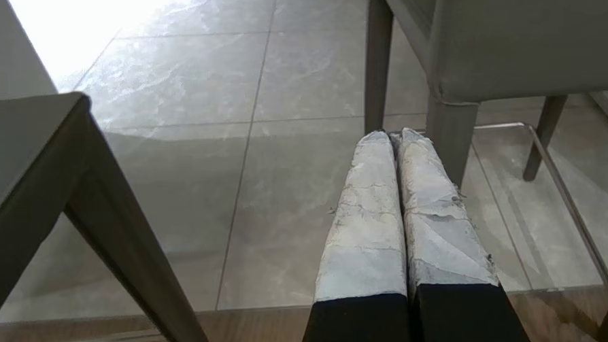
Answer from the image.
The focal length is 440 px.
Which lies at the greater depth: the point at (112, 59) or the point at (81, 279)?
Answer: the point at (112, 59)
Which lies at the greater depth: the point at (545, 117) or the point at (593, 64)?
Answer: the point at (545, 117)
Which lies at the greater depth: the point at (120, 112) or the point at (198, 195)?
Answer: the point at (120, 112)
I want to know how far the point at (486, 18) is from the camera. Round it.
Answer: 33 cm
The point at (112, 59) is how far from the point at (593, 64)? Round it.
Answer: 164 cm
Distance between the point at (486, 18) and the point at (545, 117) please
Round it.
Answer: 68 cm
